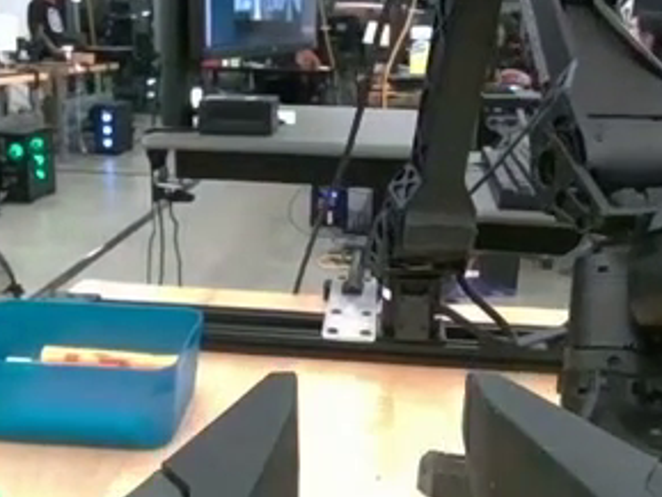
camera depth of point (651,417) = 12.5 inches
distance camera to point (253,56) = 46.5 inches
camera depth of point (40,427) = 19.8 inches
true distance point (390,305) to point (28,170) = 166.8 inches
